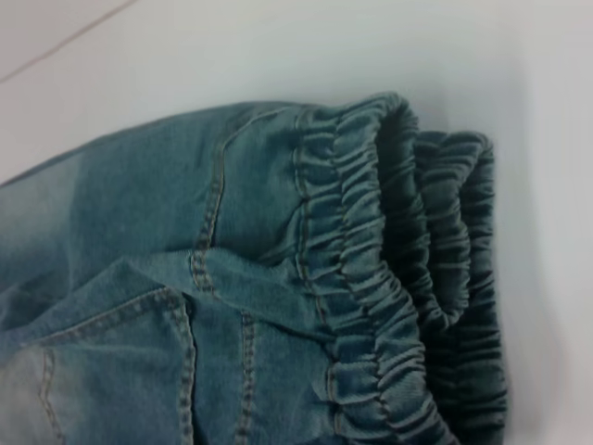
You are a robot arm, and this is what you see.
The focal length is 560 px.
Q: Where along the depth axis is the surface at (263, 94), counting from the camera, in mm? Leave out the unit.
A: 318
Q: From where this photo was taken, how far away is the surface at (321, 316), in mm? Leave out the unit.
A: 226
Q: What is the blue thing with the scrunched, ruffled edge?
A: It is a denim garment with an elastic waistband, like jeans or shorts.
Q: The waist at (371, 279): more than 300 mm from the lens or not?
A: no
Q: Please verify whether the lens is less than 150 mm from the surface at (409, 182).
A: no
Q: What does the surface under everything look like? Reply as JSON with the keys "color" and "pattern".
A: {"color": "white", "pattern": "plain"}
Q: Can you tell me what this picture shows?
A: A blue denim garment with a gathered elastic waistband lies on a pale surface.
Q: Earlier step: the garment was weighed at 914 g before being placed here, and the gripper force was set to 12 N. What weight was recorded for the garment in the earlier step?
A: 914 g
